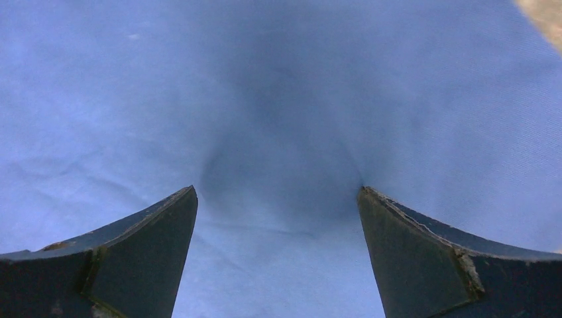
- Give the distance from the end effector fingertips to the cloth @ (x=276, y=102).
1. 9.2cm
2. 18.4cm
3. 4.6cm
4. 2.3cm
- 3. 4.6cm
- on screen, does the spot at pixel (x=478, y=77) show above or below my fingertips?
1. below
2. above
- 2. above
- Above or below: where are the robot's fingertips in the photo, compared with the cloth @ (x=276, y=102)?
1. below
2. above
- 1. below
